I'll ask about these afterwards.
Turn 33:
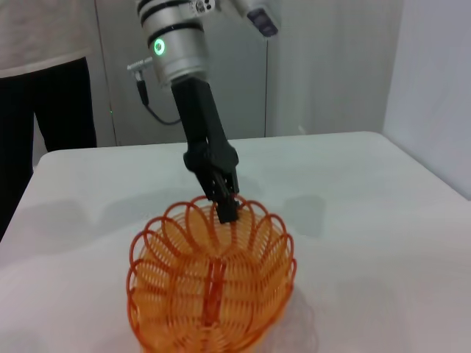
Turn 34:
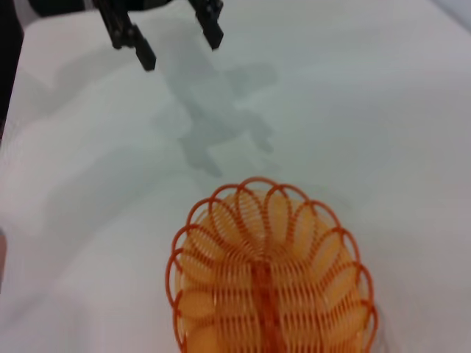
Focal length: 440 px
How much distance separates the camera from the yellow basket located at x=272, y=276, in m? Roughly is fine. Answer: 0.33
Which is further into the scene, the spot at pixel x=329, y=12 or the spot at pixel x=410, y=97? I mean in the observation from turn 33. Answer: spot at pixel x=329, y=12
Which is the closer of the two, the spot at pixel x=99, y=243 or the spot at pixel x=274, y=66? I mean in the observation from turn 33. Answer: spot at pixel x=99, y=243
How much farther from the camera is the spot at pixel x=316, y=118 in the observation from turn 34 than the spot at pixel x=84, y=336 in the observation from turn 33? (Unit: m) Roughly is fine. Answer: 0.12
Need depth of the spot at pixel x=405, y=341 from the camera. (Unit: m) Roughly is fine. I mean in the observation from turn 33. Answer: 0.41
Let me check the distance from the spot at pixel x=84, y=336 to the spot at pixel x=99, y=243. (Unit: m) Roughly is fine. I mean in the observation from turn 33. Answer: 0.14
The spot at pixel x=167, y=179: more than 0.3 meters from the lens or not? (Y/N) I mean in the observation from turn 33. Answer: Y
